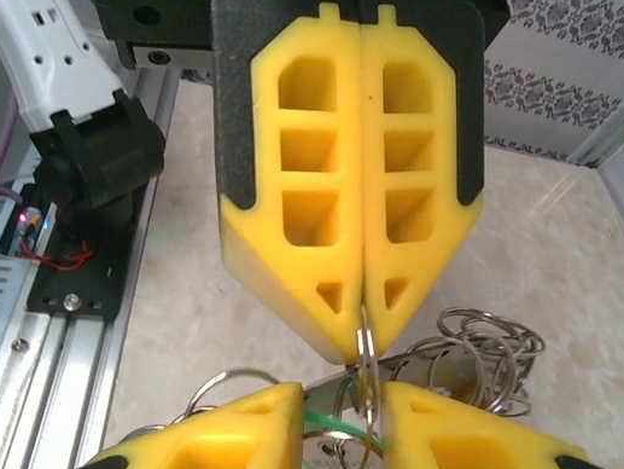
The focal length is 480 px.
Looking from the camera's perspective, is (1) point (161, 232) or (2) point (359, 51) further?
(1) point (161, 232)

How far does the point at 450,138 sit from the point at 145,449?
75 mm

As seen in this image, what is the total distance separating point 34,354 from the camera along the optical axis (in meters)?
0.392

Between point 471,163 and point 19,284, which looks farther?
point 19,284

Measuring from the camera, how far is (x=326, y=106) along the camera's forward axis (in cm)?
9.2

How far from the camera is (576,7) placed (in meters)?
0.634

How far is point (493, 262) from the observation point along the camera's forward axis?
59.7 cm

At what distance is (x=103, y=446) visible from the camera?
0.368 meters

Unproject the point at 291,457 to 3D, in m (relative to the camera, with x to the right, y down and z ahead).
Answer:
(-0.003, 0.035, 0.075)

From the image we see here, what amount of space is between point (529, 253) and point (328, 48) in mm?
618

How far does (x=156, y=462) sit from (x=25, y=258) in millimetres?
435

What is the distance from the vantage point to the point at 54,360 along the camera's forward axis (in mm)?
394

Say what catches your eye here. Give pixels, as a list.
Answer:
- green tag (318, 421)

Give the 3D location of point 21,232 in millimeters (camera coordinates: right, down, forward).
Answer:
(-264, -2, 444)

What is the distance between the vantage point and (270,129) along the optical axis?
8.4 centimetres

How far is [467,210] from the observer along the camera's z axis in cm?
9.4

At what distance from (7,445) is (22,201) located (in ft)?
0.734

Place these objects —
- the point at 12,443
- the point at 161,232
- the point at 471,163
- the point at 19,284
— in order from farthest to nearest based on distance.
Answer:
the point at 161,232 → the point at 19,284 → the point at 12,443 → the point at 471,163
